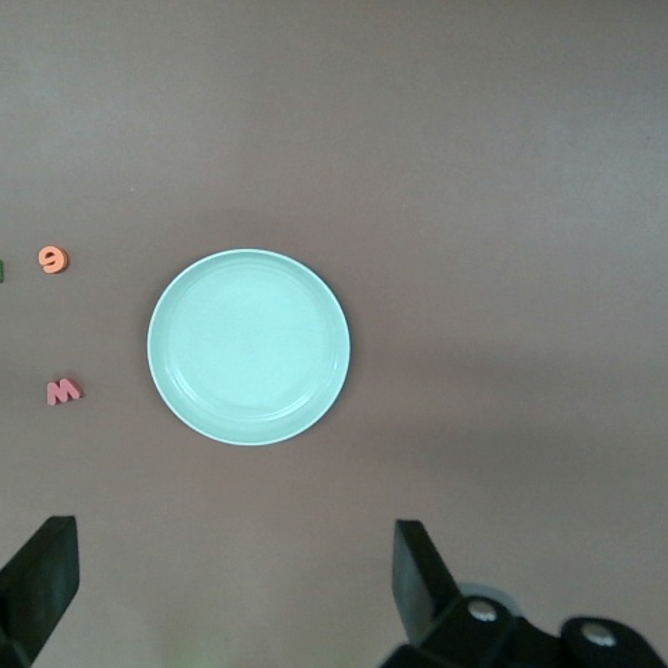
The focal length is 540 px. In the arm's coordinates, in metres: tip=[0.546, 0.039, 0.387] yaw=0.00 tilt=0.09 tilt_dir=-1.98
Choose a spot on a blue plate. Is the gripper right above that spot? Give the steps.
Blue plate: at (249, 337)
Spot straight below the gripper: (275, 320)
Error right in the image ≈ -0.025 m
Error up in the image ≈ -0.017 m
Image right, in the arm's axes = (cos(yaw), sin(yaw)) = (cos(0.00), sin(0.00)) = (1.000, 0.000)
Image up, in the arm's axes = (-sin(yaw), cos(yaw)) = (0.000, 1.000)
Move = error right · image right + error up · image up = -0.025 · (1.000, 0.000) + (-0.017) · (0.000, 1.000) = (-0.025, -0.017) m
New position = tip + move = (0.546, 0.039) + (-0.025, -0.017) = (0.521, 0.022) m
Distance to move = √((-0.025)² + (-0.017)²) = 0.030 m
Lined up (within 0.02 m)? 0.030 ≥ 0.02, so no
